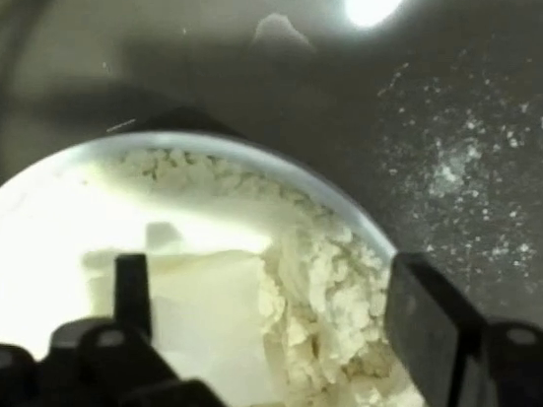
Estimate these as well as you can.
the point at (341, 396) distance to camera:
0.22 m
the point at (466, 383) distance to camera:
0.14 m
the point at (230, 109) distance to camera:
0.27 m
the point at (402, 309) distance to camera:
0.17 m
the point at (454, 7) distance to camera:
0.26 m
